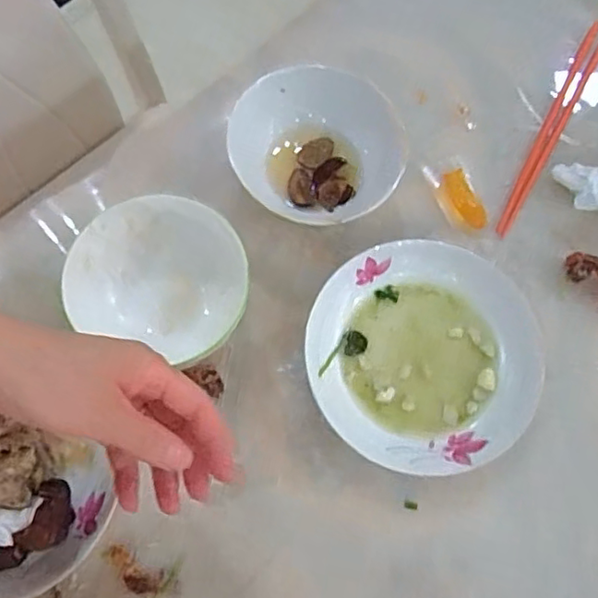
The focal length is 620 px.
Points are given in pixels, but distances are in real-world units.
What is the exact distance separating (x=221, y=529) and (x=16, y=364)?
21.6 centimetres

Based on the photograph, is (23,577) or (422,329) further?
(422,329)

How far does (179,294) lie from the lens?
1.550 ft

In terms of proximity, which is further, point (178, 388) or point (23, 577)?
point (23, 577)

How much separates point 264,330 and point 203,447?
0.484ft

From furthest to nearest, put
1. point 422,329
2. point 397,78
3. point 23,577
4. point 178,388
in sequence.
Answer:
point 397,78 → point 422,329 → point 23,577 → point 178,388

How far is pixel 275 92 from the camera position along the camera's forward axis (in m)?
0.487

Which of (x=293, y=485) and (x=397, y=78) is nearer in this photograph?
(x=293, y=485)

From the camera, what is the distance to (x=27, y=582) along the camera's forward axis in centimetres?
39.7

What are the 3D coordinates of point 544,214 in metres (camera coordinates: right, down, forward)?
(0.204, -0.070, 0.511)

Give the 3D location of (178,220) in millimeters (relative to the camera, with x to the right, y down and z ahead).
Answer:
(-88, -58, 450)

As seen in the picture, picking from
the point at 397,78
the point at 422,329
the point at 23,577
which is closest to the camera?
the point at 23,577

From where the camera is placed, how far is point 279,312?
1.593 feet

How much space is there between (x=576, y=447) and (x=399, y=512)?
0.137 m

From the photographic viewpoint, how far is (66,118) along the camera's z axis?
79.7 centimetres

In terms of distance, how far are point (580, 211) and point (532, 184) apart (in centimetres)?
4.5

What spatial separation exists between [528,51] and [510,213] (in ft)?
0.523

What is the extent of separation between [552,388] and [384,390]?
0.421ft

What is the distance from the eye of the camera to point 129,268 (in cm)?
46.9

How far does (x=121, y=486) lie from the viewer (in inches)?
13.60

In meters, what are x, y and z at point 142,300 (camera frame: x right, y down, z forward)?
(-0.121, 0.001, 0.476)

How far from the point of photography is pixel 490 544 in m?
0.426

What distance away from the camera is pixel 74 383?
0.290 m
